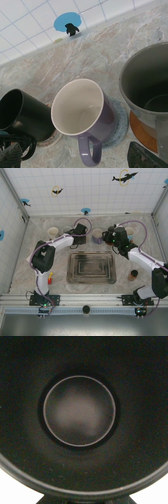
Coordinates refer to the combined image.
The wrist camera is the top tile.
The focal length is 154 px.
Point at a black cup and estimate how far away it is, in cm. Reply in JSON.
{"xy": [24, 117], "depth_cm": 26.3}
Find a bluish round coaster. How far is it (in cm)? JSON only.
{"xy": [121, 119], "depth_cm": 26.3}
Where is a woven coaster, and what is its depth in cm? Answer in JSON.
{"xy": [51, 139], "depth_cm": 32.0}
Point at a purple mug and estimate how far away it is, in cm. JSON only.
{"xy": [81, 113], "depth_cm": 29.6}
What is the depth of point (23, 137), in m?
0.279
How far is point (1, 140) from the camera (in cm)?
23.8
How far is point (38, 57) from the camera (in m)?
0.507
